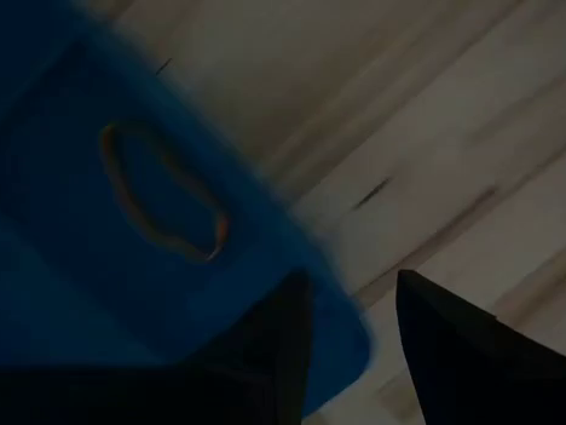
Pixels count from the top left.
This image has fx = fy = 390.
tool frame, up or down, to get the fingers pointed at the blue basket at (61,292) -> down
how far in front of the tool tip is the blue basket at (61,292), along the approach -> 7.9cm
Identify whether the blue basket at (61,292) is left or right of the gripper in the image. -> left
